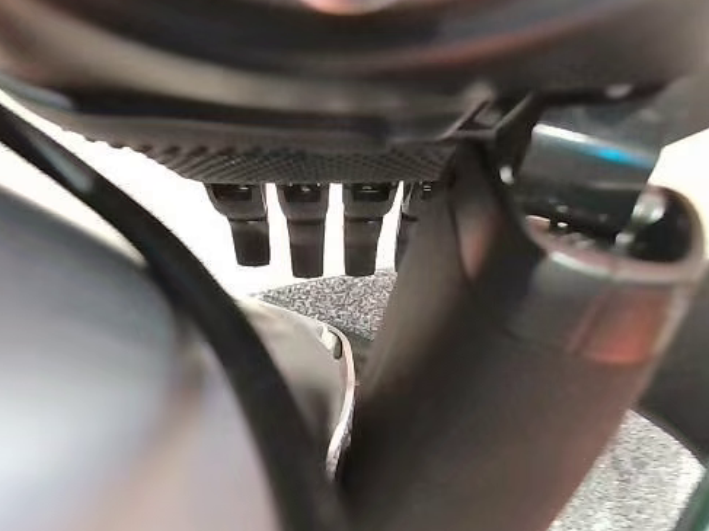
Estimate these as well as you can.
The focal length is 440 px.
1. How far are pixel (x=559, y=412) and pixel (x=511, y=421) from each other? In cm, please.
roughly 0.7 cm
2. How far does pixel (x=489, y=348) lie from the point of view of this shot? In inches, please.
That's 2.5 in.
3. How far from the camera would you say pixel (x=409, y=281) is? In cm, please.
About 8.1 cm.
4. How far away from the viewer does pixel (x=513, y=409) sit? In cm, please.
That's 6.8 cm.
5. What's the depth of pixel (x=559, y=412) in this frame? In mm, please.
It's 67 mm away.
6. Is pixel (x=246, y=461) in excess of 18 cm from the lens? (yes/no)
No.
